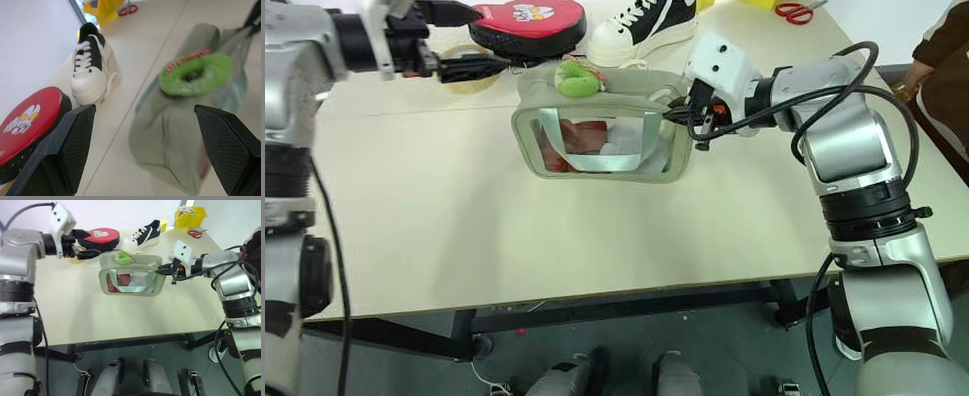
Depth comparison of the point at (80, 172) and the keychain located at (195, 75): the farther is the keychain located at (195, 75).
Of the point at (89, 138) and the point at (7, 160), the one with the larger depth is the point at (7, 160).
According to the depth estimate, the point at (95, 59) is 43.2cm from the camera.
